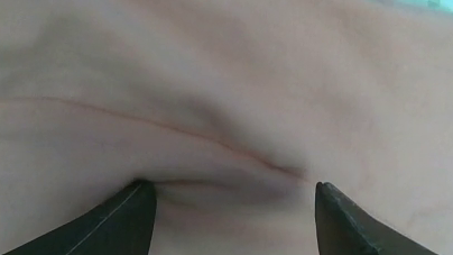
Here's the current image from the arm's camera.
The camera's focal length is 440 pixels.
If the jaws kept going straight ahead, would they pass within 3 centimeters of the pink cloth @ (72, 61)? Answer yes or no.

No

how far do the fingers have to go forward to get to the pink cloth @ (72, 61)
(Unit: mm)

Looks like 19 millimeters.

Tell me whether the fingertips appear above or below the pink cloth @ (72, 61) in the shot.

In the shot, the fingertips are below the pink cloth @ (72, 61).

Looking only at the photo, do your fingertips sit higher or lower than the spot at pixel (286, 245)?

In the photo, the fingertips appear higher than the spot at pixel (286, 245).

